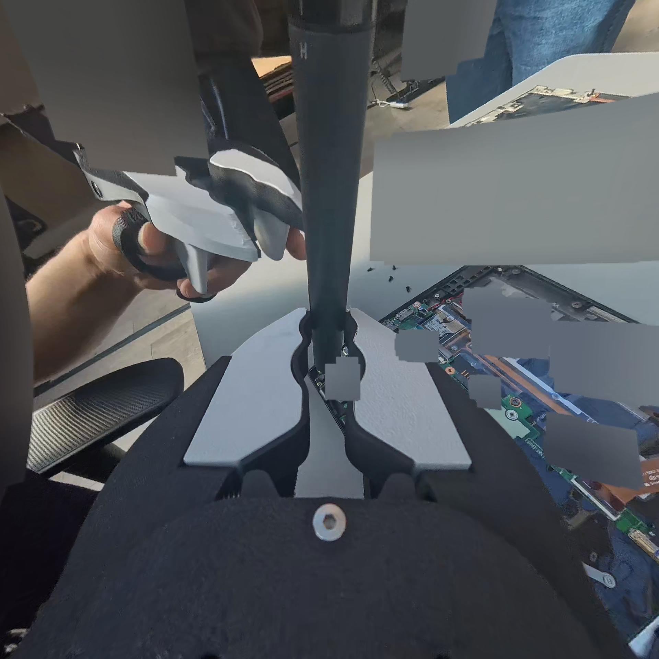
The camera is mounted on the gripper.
The point at column 30, row 195 vs the point at column 321, row 279, which is nearer the lens?
The point at column 321, row 279.

Which is nearer in depth, the point at column 276, row 216 or the point at column 622, row 289?
The point at column 276, row 216.

Quick check: how far is the point at column 276, row 216 from the point at column 188, row 243? Give it in metres.
0.049m.

How far is the point at column 622, row 289 to the point at column 30, row 195? Give it in metres.
4.925m.

The point at column 488, row 105 and the point at column 188, row 243: which of them is farther from the lens?
The point at column 488, row 105.

